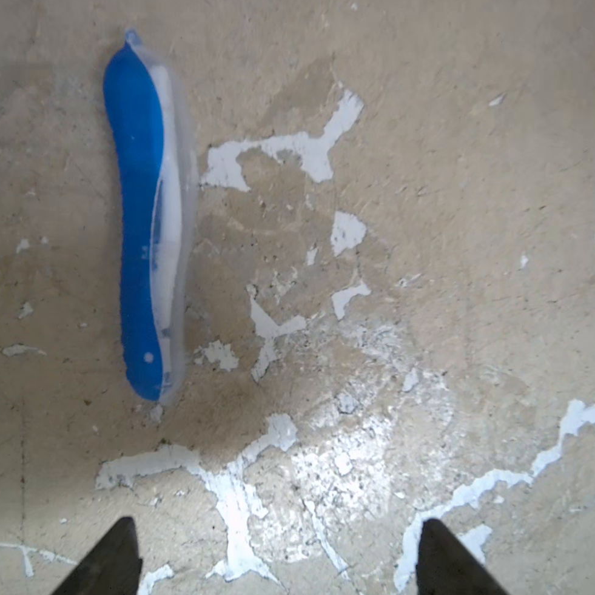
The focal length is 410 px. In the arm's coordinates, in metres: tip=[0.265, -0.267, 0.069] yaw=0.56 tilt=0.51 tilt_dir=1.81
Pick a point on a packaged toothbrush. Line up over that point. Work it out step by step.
Packaged toothbrush: at (146, 107)
Spot straight below the gripper: (253, 462)
Error right in the image ≈ -0.035 m
Error up in the image ≈ 0.110 m
Image right, in the arm's axes = (cos(yaw), sin(yaw)) = (cos(0.56), sin(0.56)) = (0.847, 0.531)
Image up, in the arm's axes = (-sin(yaw), cos(yaw)) = (-0.531, 0.847)
Move = error right * image right + error up * image up = -0.035 * (0.847, 0.531) + 0.110 * (-0.531, 0.847) = (-0.088, 0.075) m
New position = tip + move = (0.265, -0.267) + (-0.088, 0.075) = (0.177, -0.192) m
Length of the move = sqrt((-0.088)^2 + 0.075^2) = 0.116 m
Lined up before moving (within 0.02 m)? 0.116 >= 0.02, so no
